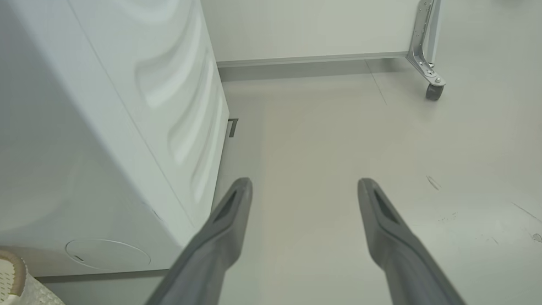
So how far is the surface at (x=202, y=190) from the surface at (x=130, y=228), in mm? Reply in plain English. My estimate is 140 millimetres.
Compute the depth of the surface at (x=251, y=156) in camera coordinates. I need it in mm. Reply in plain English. Somewhere near 664 millimetres.
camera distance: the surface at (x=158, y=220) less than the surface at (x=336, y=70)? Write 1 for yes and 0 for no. 1
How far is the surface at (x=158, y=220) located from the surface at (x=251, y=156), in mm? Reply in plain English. It's about 344 millimetres.
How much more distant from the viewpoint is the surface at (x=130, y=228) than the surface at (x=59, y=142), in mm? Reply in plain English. About 93 millimetres.
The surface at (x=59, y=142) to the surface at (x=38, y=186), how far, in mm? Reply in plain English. Around 79 millimetres, point to point.
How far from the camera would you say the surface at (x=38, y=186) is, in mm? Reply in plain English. About 294 millimetres from the camera.
